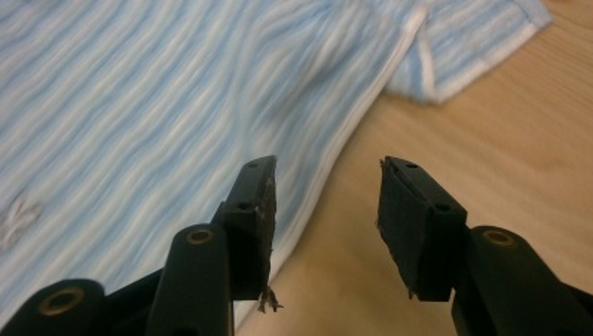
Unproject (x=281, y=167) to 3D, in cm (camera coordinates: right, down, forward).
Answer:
(-0.8, 0.0, 17.6)

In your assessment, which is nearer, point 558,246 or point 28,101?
point 558,246

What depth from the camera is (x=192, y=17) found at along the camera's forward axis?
0.20m

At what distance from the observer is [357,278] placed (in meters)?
0.16

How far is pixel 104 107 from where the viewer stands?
0.620 ft

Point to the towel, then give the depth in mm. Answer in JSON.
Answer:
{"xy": [144, 86], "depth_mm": 191}

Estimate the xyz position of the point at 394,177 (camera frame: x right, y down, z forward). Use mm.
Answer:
(28, 3, 93)

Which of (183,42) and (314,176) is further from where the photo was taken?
(183,42)

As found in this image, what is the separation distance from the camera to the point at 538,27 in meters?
0.19

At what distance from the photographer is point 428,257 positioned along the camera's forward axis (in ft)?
0.25

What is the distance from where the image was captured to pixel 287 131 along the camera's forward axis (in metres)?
0.18

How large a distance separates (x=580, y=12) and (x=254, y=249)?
23.9 cm

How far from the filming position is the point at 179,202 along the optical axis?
17.4cm

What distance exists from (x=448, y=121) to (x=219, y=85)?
5.18 inches

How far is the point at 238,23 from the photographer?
0.20 m

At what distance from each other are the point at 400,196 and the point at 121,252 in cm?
15.0

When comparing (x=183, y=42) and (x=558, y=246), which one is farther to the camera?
(x=183, y=42)

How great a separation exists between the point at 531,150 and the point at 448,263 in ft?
0.45
